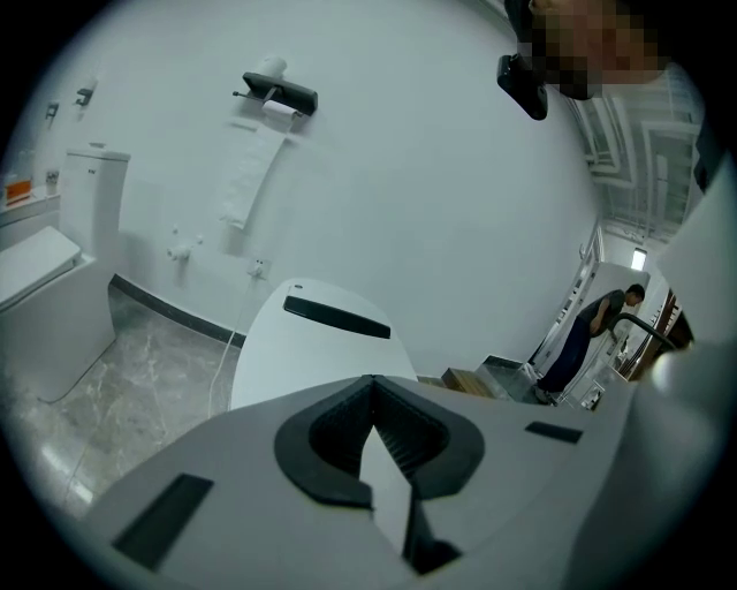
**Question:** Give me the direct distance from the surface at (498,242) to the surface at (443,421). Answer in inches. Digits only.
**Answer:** 40.3

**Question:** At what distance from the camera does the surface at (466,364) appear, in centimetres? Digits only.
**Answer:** 114.3

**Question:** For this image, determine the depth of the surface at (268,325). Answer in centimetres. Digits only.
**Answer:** 30.6

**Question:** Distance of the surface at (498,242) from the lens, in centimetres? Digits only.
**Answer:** 77.9

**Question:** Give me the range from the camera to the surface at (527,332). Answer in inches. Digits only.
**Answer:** 47.9

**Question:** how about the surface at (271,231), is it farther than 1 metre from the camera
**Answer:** no

